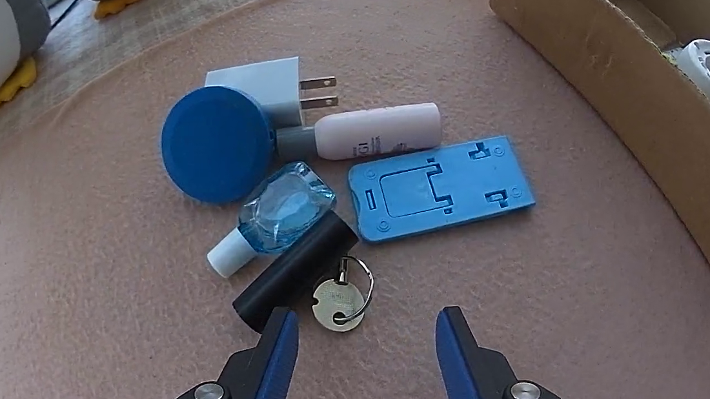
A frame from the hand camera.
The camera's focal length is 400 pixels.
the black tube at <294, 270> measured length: 5.1 cm
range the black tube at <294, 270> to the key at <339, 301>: 2.1 cm
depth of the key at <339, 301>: 14.6 cm
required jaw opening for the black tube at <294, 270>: 1.7 cm
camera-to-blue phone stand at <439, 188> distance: 16.5 cm
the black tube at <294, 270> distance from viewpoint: 13.9 cm
